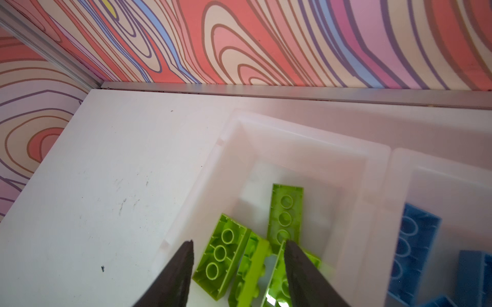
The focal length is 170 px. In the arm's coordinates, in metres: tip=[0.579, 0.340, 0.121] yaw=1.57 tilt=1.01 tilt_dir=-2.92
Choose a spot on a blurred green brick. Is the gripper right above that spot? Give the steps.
Blurred green brick: pixel (277, 281)
Going straight down, the gripper lands at: (260, 251)
Error right in the image: about 0.010 m
Error up in the image: about -0.022 m
Image right, in the arm's axes = (cos(yaw), sin(yaw)) = (cos(1.57), sin(1.57)) = (0.001, 1.000)
Image up, in the arm's axes = (-sin(yaw), cos(yaw)) = (-1.000, 0.001)
Move = error right * image right + error up * image up = 0.010 * (0.001, 1.000) + (-0.022) * (-1.000, 0.001) = (0.022, 0.010) m
Target = tip + move = (0.579, 0.340) + (0.022, 0.010) = (0.601, 0.350) m
Length of the move = sqrt(0.022^2 + 0.010^2) = 0.024 m
Lined up (within 0.02 m)? 0.024 >= 0.02, so no
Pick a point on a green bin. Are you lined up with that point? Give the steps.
Green bin: pixel (306, 143)
Going straight down, the gripper lands at: (260, 251)
Error right in the image: about 0.051 m
Error up in the image: about 0.069 m
Image right, in the arm's axes = (cos(yaw), sin(yaw)) = (cos(1.57), sin(1.57)) = (0.001, 1.000)
Image up, in the arm's axes = (-sin(yaw), cos(yaw)) = (-1.000, 0.001)
Move = error right * image right + error up * image up = 0.051 * (0.001, 1.000) + 0.069 * (-1.000, 0.001) = (-0.069, 0.051) m
Target = tip + move = (0.579, 0.340) + (-0.069, 0.051) = (0.510, 0.391) m
Length of the move = sqrt((-0.069)^2 + 0.051^2) = 0.086 m
Lined up (within 0.02 m)? 0.086 >= 0.02, so no
